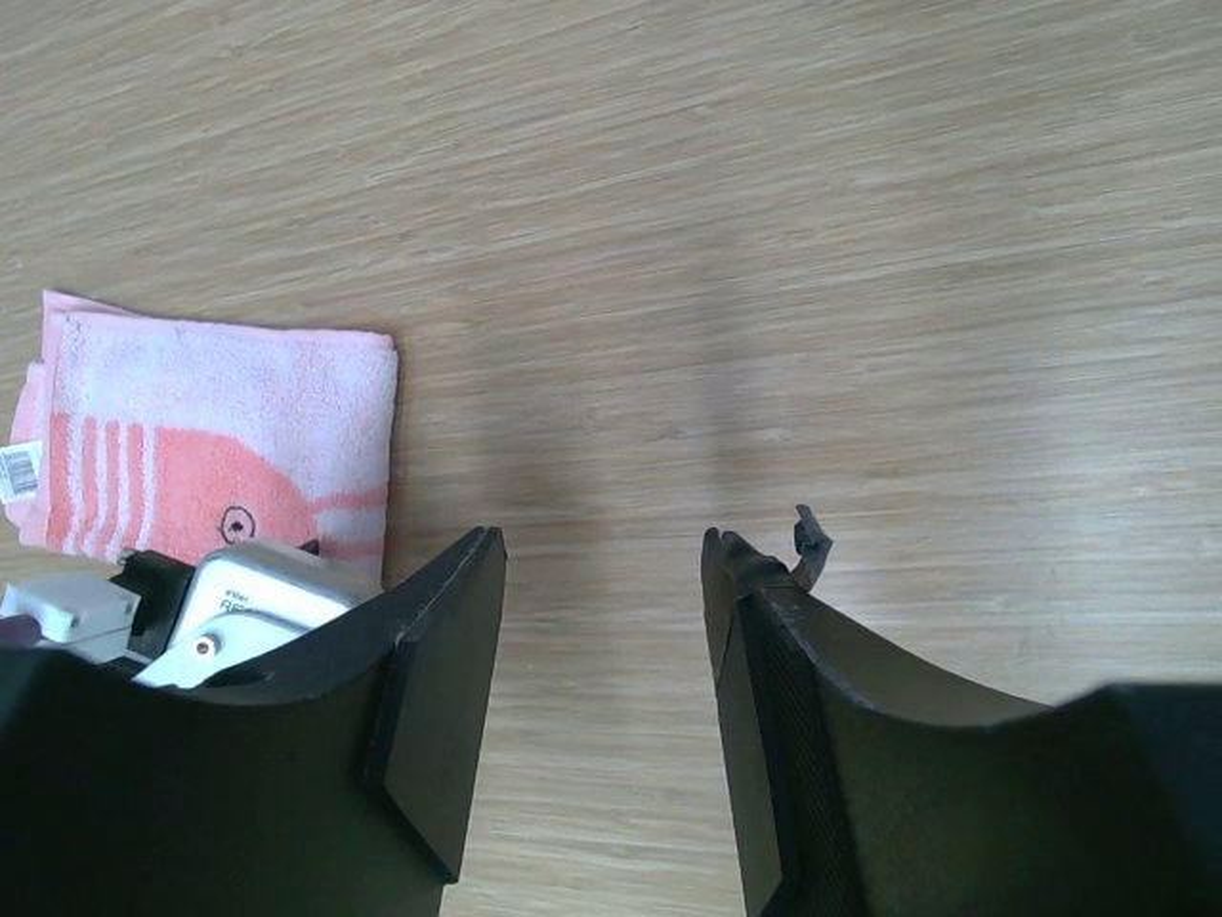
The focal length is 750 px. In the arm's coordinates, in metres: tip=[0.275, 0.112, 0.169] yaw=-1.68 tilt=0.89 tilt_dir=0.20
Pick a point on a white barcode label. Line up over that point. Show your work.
White barcode label: pixel (20, 459)
Where the gripper would land: (747, 489)
Gap right in the image ≈ -0.403 m
Gap up in the image ≈ 0.005 m
Image right, in the arm's axes = (cos(yaw), sin(yaw)) = (cos(-1.68), sin(-1.68)) = (-0.109, -0.994)
Image up, in the arm's axes = (-sin(yaw), cos(yaw)) = (0.994, -0.109)
Move = gap right * image right + gap up * image up = -0.403 * (-0.109, -0.994) + 0.005 * (0.994, -0.109) = (0.049, 0.400) m
Target = tip + move = (0.275, 0.112) + (0.049, 0.400) = (0.324, 0.512) m
Length of the move = sqrt(0.049^2 + 0.400^2) = 0.403 m
Lined up to begin with (within 0.02 m)? 0.403 >= 0.02, so no
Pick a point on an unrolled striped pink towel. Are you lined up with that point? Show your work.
Unrolled striped pink towel: pixel (197, 438)
Where the gripper would land: (747, 489)
Gap right in the image ≈ -0.266 m
Gap up in the image ≈ 0.018 m
Image right, in the arm's axes = (cos(yaw), sin(yaw)) = (cos(-1.68), sin(-1.68)) = (-0.109, -0.994)
Image up, in the arm's axes = (-sin(yaw), cos(yaw)) = (0.994, -0.109)
Move = gap right * image right + gap up * image up = -0.266 * (-0.109, -0.994) + 0.018 * (0.994, -0.109) = (0.047, 0.262) m
Target = tip + move = (0.275, 0.112) + (0.047, 0.262) = (0.322, 0.374) m
Length of the move = sqrt(0.047^2 + 0.262^2) = 0.266 m
Lined up (within 0.02 m)? 0.266 >= 0.02, so no
